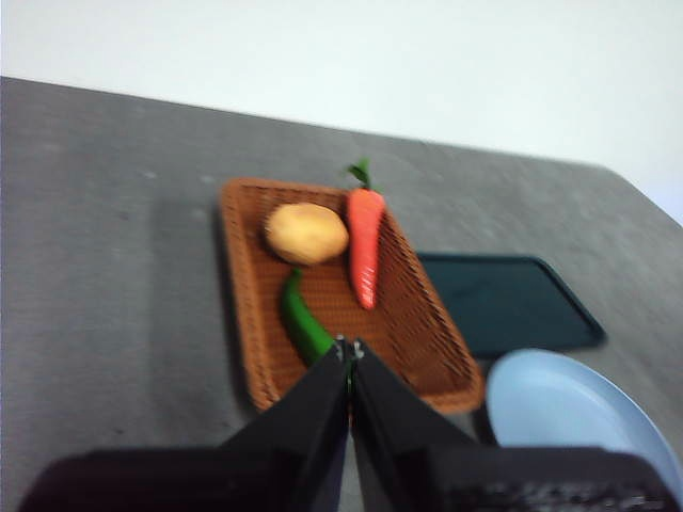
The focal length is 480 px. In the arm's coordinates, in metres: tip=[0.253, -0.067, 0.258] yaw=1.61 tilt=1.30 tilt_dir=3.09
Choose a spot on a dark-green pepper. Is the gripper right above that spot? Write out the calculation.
Dark-green pepper: at (303, 319)
Spot straight below the gripper: below the picture
Gap right in the picture ≈ 0.020 m
Gap up in the picture ≈ 0.216 m
Picture right, in the arm's axes = (cos(yaw), sin(yaw)) = (cos(1.61), sin(1.61)) = (-0.039, 0.999)
Picture up, in the arm's axes = (-sin(yaw), cos(yaw)) = (-0.999, -0.039)
Move = gap right · picture right + gap up · picture up = 0.020 · (-0.039, 0.999) + 0.216 · (-0.999, -0.039) = (-0.217, 0.012) m
Goal = tip + move = (0.253, -0.067) + (-0.217, 0.012) = (0.036, -0.055) m
Distance to move = √((-0.217)² + 0.012²) = 0.217 m
Lined up (within 0.02 m)? 0.217 ≥ 0.02, so no
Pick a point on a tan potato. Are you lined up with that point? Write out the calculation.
Tan potato: at (306, 234)
Spot straight below the gripper: below the picture
Gap right in the picture ≈ 0.010 m
Gap up in the picture ≈ 0.303 m
Picture right, in the arm's axes = (cos(yaw), sin(yaw)) = (cos(1.61), sin(1.61)) = (-0.039, 0.999)
Picture up, in the arm's axes = (-sin(yaw), cos(yaw)) = (-0.999, -0.039)
Move = gap right · picture right + gap up · picture up = 0.010 · (-0.039, 0.999) + 0.303 · (-0.999, -0.039) = (-0.303, -0.002) m
Goal = tip + move = (0.253, -0.067) + (-0.303, -0.002) = (-0.050, -0.069) m
Distance to move = √((-0.303)² + (-0.002)²) = 0.303 m
Lined up (within 0.02 m)? 0.303 ≥ 0.02, so no
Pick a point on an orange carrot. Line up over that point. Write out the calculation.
Orange carrot: at (363, 244)
Spot straight below the gripper: below the picture
Gap right in the picture ≈ 0.073 m
Gap up in the picture ≈ 0.327 m
Picture right, in the arm's axes = (cos(yaw), sin(yaw)) = (cos(1.61), sin(1.61)) = (-0.039, 0.999)
Picture up, in the arm's axes = (-sin(yaw), cos(yaw)) = (-0.999, -0.039)
Move = gap right · picture right + gap up · picture up = 0.073 · (-0.039, 0.999) + 0.327 · (-0.999, -0.039) = (-0.330, 0.060) m
Goal = tip + move = (0.253, -0.067) + (-0.330, 0.060) = (-0.077, -0.007) m
Distance to move = √((-0.330)² + 0.060²) = 0.335 m
Lined up already (within 0.02 m)? 0.335 ≥ 0.02, so no
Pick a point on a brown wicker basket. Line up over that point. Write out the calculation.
Brown wicker basket: at (249, 310)
Spot straight below the gripper: below the picture
Gap right in the picture ≈ -0.027 m
Gap up in the picture ≈ 0.189 m
Picture right, in the arm's axes = (cos(yaw), sin(yaw)) = (cos(1.61), sin(1.61)) = (-0.039, 0.999)
Picture up, in the arm's axes = (-sin(yaw), cos(yaw)) = (-0.999, -0.039)
Move = gap right · picture right + gap up · picture up = -0.027 · (-0.039, 0.999) + 0.189 · (-0.999, -0.039) = (-0.188, -0.034) m
Goal = tip + move = (0.253, -0.067) + (-0.188, -0.034) = (0.065, -0.101) m
Distance to move = √((-0.188)² + (-0.034)²) = 0.191 m
Lined up already (within 0.02 m)? 0.191 ≥ 0.02, so no
